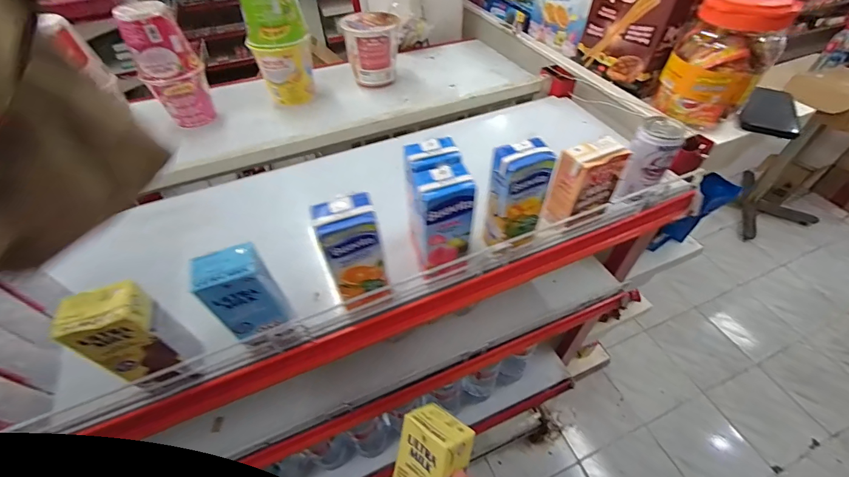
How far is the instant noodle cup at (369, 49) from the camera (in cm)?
70.9
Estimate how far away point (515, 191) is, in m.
0.371
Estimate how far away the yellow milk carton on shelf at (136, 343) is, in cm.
31.6
